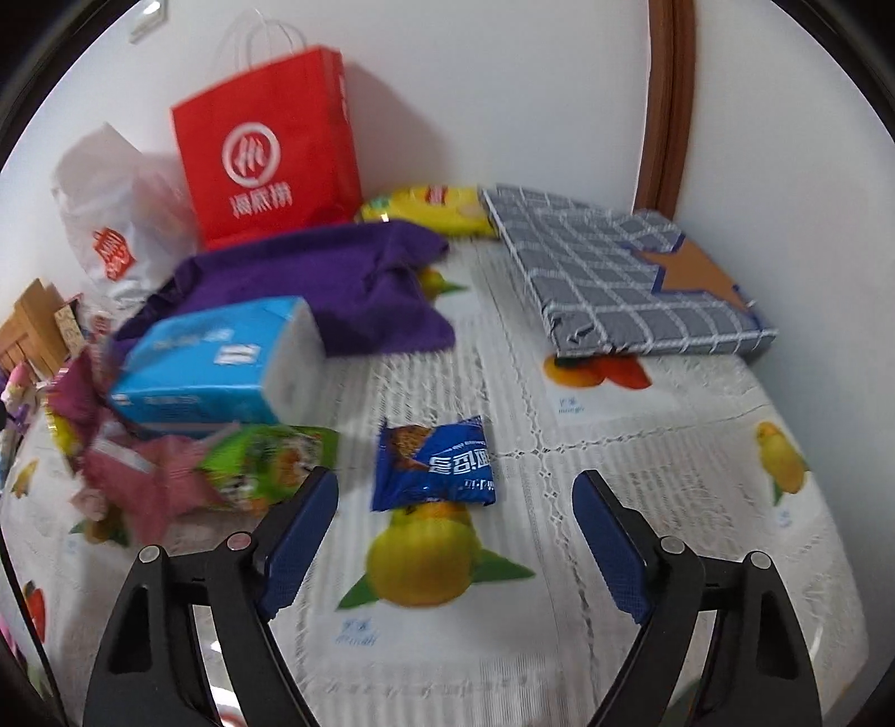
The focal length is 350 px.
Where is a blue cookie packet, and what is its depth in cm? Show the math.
Position in the image: (420, 463)
Edges: (376, 466), (489, 460)
Size in the image = √((489 − 376)² + (466 − 460)²) = 113 px
Real size ≈ 5.7 cm
Distance = focal length × real size / size in the image = 350 × 5.7 / 113 = 17.7 cm
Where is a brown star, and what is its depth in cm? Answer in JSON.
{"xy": [688, 271], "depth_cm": 30.6}
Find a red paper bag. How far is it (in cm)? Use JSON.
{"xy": [265, 142], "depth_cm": 29.3}
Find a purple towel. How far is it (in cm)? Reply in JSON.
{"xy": [337, 281], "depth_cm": 32.5}
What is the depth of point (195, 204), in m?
0.330
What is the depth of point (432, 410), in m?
0.212
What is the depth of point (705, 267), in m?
0.307
